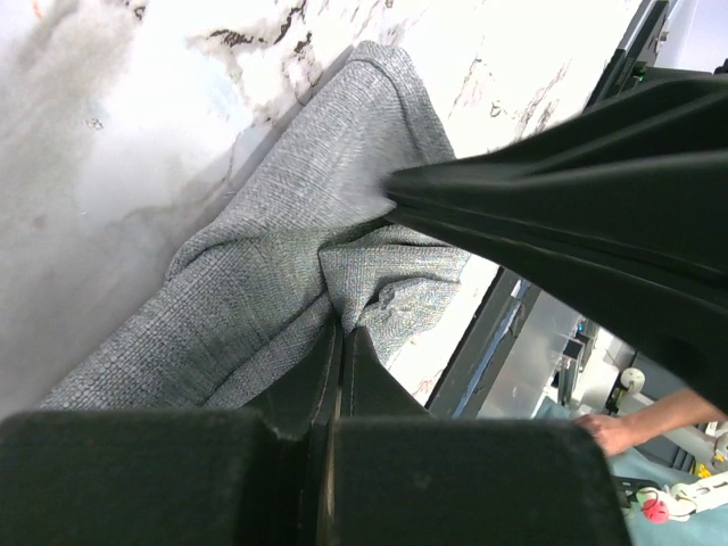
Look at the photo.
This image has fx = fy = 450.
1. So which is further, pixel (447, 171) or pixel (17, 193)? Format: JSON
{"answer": "pixel (447, 171)"}
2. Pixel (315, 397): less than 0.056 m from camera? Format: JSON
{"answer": false}
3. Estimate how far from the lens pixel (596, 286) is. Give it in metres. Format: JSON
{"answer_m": 0.085}
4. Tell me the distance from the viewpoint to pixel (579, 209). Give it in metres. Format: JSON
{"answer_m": 0.082}
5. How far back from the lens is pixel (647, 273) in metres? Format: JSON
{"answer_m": 0.077}
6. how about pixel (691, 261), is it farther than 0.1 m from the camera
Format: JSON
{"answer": false}
